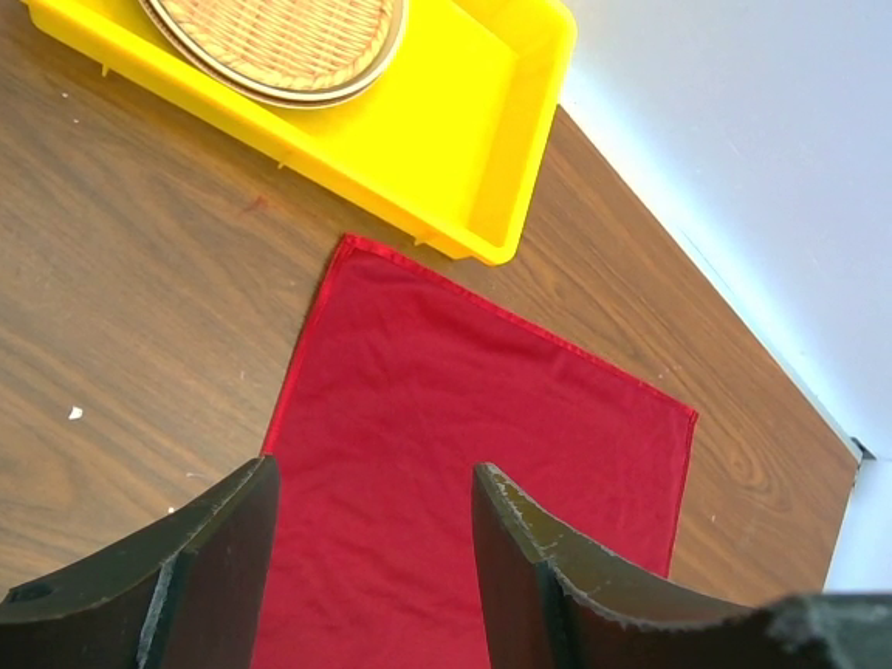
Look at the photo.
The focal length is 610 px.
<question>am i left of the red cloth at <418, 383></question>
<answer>Yep.</answer>
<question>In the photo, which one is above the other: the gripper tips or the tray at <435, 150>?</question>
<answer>The tray at <435, 150>.</answer>
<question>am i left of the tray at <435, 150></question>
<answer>Yep.</answer>
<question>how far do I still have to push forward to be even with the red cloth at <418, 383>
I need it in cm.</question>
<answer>25.1 cm.</answer>
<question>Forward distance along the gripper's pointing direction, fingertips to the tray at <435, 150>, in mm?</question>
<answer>412 mm.</answer>
